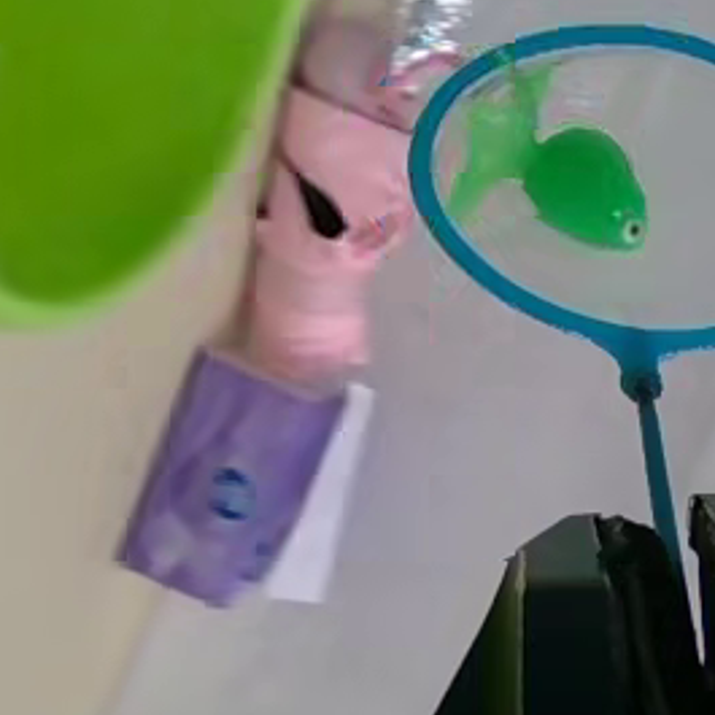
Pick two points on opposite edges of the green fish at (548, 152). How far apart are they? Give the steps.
True size ~ 2.8 cm
Edge pixels: (469, 137), (631, 169)
Size in the image = sqrt((631 - 469)**2 + (169 - 137)**2) = 165 px
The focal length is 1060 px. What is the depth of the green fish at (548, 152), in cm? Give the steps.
Depth = focal length * true size / size in the image = 1060 * 2.8 / 165 = 18.0 cm
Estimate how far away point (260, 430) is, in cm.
54.8
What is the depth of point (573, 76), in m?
0.184
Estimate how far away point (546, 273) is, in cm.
16.5
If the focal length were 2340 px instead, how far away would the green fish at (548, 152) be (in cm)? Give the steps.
Depth = focal length * true size / size in the image = 2340 * 2.8 / 165 = 39.7 cm
